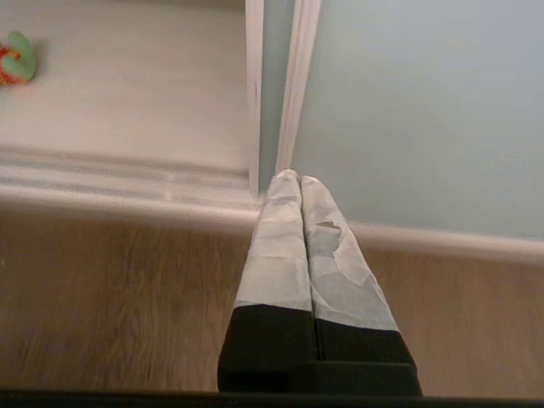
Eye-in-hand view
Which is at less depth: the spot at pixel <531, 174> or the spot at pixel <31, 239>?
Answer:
The spot at pixel <531, 174>
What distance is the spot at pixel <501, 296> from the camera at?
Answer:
About 70.9 cm
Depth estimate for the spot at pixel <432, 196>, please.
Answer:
About 53.9 cm
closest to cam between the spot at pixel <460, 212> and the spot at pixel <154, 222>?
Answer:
The spot at pixel <460, 212>
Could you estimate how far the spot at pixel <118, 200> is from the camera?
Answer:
About 65.8 cm
